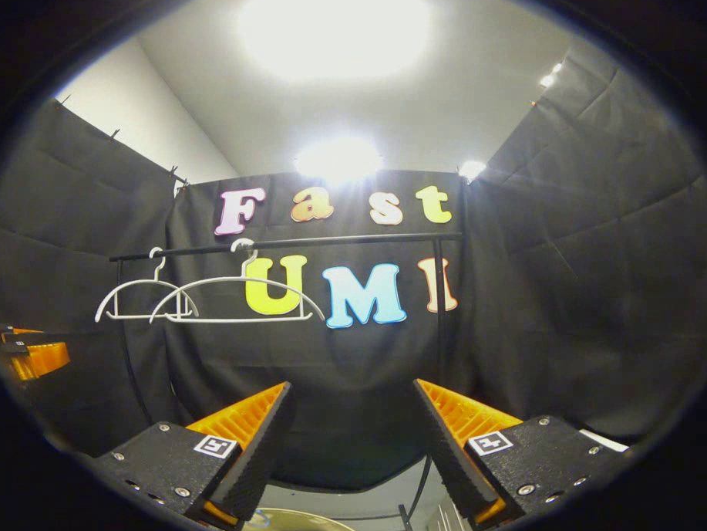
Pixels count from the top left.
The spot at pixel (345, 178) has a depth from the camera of 1323 millimeters.
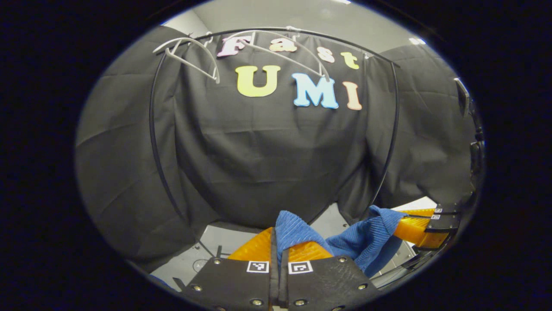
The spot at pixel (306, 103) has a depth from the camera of 806 millimeters.
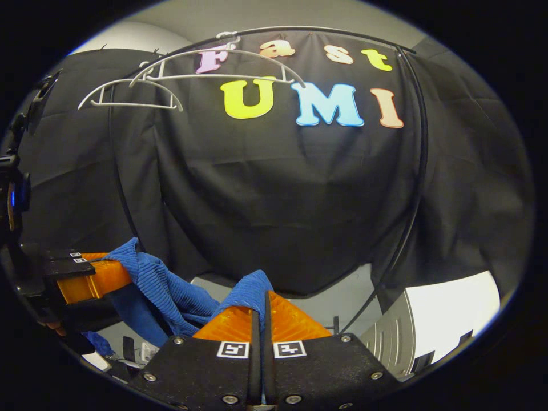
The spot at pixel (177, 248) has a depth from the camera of 1144 millimeters.
